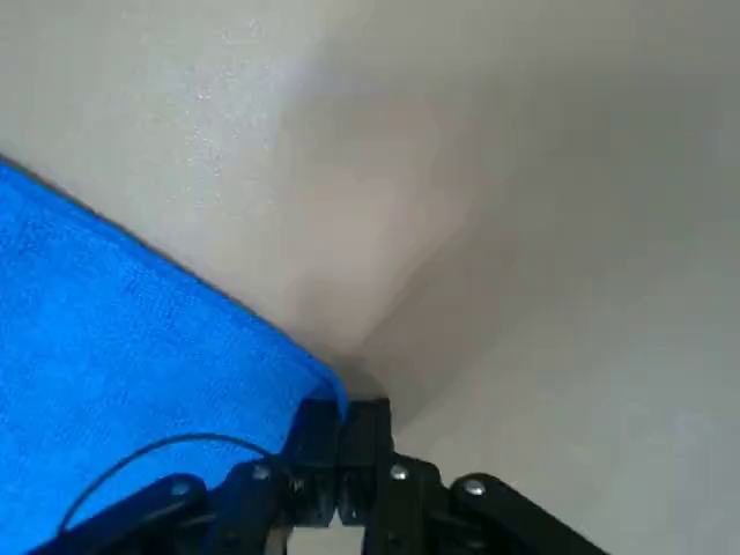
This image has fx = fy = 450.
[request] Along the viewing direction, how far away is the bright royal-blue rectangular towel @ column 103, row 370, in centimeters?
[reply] 16.0 centimeters from the camera.
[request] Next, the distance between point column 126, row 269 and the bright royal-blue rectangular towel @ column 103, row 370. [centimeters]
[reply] It's about 4.2 centimeters.
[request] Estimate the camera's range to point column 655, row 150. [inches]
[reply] 5.2 inches, roughly.
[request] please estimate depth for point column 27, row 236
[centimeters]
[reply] I'd say 14.2 centimeters.
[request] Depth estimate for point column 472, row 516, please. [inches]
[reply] The camera is 3.7 inches from point column 472, row 516.
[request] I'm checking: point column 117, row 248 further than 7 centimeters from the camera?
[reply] Yes.
